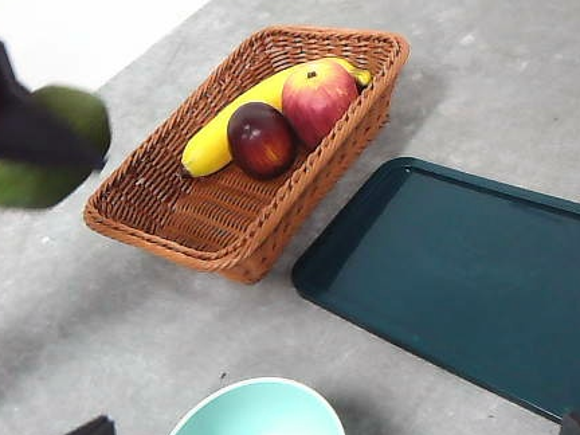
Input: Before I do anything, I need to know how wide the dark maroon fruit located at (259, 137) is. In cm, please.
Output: roughly 6.6 centimetres
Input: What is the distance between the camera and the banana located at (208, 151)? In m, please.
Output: roughly 0.560 metres
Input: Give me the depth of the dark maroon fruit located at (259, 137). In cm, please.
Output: roughly 52.4 centimetres
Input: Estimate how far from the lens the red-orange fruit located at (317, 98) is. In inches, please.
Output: roughly 20.4 inches
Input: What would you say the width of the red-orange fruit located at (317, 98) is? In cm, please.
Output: roughly 6.8 centimetres
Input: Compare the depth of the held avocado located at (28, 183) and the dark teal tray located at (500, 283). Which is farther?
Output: the dark teal tray
